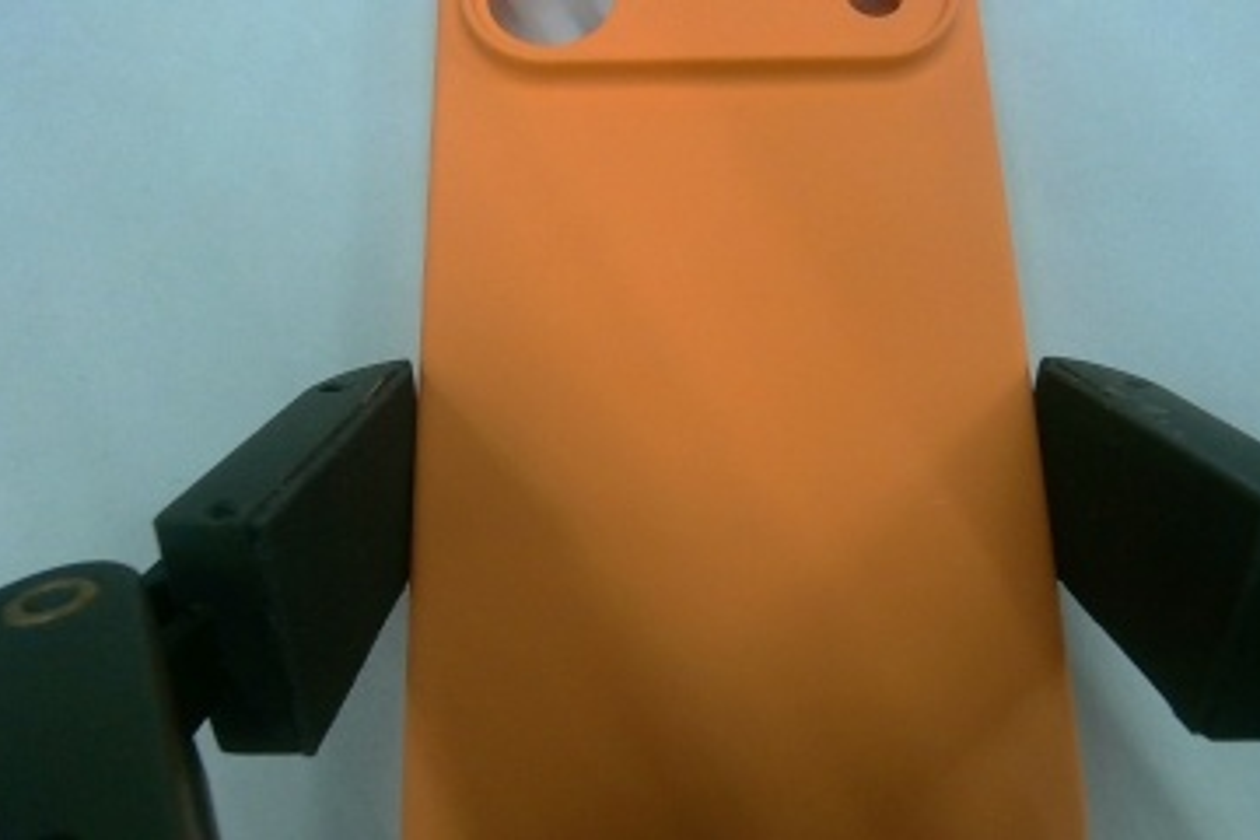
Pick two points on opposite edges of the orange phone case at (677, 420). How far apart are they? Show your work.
Physical size ≈ 6.6 cm
Opposite edges: (421, 420), (1030, 420)
Apparent size = 1030 - 421 = 609 px
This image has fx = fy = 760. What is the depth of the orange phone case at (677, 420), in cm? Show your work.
Distance from the camera = focal length × physical size / apparent size = 760 × 6.6 / 609 = 8.2 cm
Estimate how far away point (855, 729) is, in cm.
7.3
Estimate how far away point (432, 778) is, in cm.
7.4
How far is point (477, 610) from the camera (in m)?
0.08
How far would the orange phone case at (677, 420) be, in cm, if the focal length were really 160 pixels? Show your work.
Distance from the camera = focal length × physical size / apparent size = 160 × 6.6 / 609 = 1.7 cm
